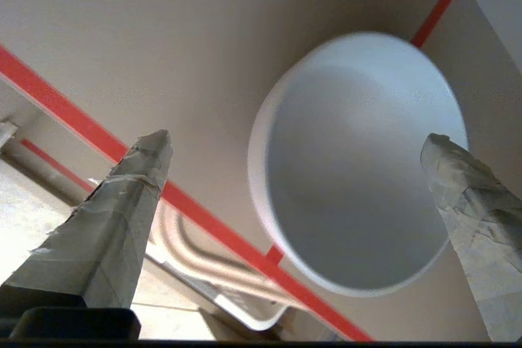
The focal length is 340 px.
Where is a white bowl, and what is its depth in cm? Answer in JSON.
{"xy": [354, 108], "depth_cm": 18.7}
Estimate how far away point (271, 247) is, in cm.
19.7
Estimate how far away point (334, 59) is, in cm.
15.8
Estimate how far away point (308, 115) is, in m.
0.180
